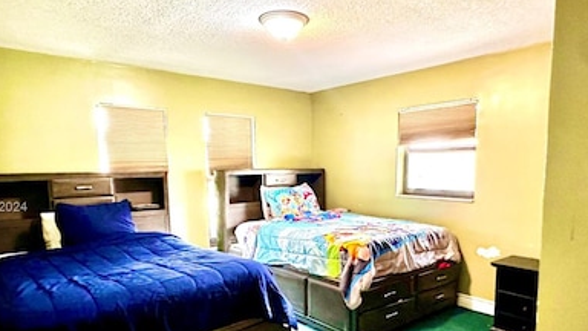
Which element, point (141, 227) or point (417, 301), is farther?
point (141, 227)

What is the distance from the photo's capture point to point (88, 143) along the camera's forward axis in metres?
3.63

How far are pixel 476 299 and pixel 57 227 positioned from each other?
3.65 m

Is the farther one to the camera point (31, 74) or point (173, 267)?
point (31, 74)

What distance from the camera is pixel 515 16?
8.29ft

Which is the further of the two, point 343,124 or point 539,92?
point 343,124

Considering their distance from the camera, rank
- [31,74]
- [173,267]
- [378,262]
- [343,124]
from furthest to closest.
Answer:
1. [343,124]
2. [31,74]
3. [378,262]
4. [173,267]

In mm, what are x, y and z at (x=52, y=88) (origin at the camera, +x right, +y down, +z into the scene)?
(-2001, -619, 3496)

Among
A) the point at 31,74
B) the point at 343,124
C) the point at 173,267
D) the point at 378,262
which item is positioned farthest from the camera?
the point at 343,124

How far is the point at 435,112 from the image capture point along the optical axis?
3789 mm

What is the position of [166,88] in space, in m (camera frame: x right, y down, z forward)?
(-1.25, -0.74, 4.07)

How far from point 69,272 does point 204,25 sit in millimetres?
1754

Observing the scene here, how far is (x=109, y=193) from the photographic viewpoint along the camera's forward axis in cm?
361

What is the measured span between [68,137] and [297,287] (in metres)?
2.37

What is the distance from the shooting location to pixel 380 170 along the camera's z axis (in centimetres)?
430

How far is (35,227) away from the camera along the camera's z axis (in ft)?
10.7

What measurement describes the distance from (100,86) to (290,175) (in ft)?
6.96

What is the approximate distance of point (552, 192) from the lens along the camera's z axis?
61 centimetres

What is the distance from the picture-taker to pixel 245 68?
12.9 ft

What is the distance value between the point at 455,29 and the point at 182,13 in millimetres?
1840

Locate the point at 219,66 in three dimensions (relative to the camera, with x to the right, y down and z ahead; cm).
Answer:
(-69, -92, 390)

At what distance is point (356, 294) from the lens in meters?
2.69

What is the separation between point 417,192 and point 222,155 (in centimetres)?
216
